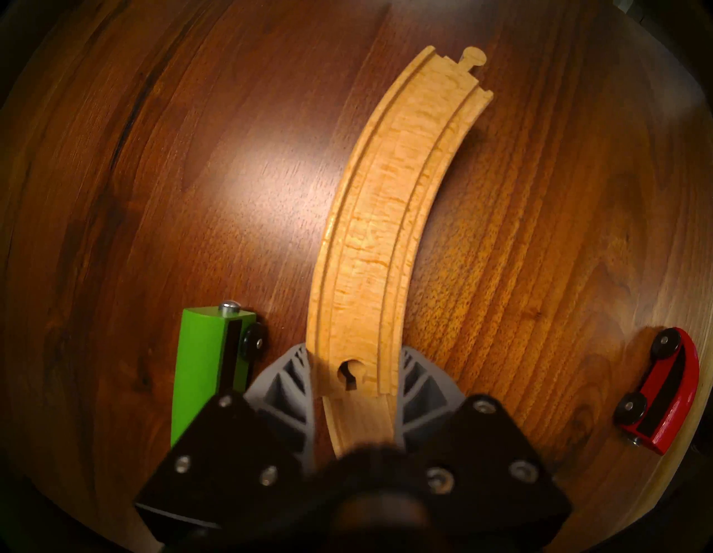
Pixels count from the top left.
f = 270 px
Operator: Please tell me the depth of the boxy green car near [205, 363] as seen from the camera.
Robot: approximately 4 inches
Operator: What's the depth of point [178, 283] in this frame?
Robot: approximately 6 inches
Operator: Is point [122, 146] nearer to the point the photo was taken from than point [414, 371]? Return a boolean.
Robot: false
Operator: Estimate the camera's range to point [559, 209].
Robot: approximately 5 inches
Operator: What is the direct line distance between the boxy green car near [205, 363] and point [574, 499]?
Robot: approximately 8 inches
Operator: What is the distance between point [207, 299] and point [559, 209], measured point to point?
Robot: approximately 8 inches
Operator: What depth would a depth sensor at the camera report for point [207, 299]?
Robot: approximately 6 inches
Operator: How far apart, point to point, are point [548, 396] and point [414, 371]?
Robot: approximately 3 inches
